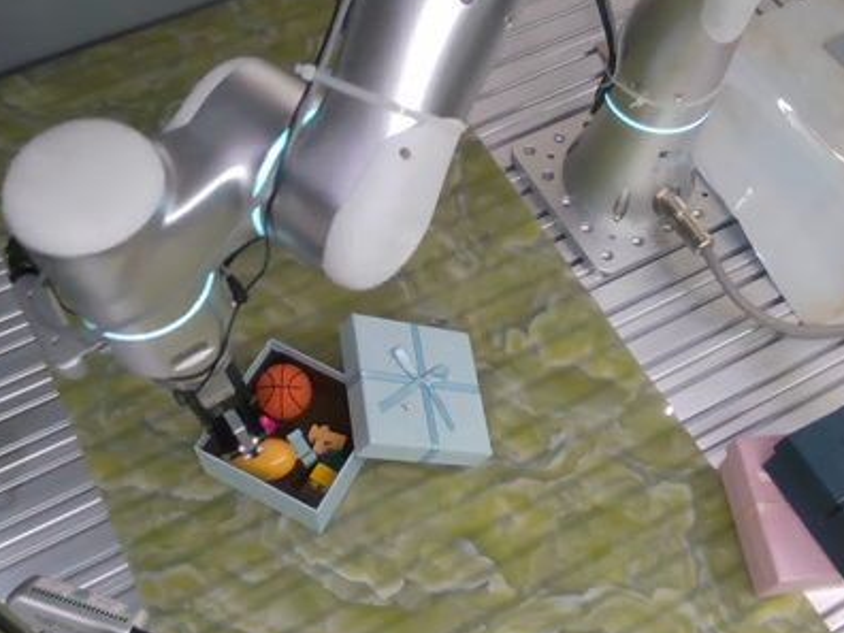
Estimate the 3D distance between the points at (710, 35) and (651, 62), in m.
0.071
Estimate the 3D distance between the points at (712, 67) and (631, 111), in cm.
10.1
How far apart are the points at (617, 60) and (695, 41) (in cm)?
10.8
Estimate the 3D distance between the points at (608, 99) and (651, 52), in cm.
10.5
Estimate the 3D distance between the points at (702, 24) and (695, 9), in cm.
1.9
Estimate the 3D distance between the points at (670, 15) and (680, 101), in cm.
10.8
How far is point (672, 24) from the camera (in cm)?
96.2
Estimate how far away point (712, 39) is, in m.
0.963
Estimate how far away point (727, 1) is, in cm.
90.1
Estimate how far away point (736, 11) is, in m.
0.927
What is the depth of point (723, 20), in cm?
93.4
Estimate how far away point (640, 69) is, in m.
1.023
